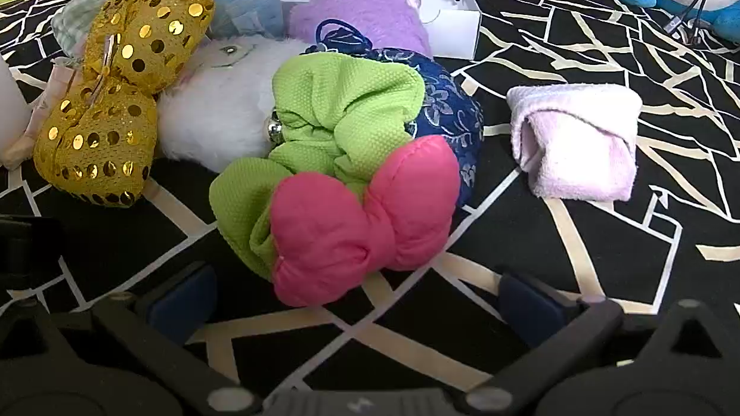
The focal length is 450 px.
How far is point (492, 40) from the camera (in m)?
0.32
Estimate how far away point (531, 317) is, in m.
0.12
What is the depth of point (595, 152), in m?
0.17
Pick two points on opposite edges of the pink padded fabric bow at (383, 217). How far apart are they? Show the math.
True span ~ 5.9 cm
Opposite edges: (277, 248), (456, 196)
Apparent span = sqrt((456 - 277)**2 + (248 - 196)**2) = 186 px
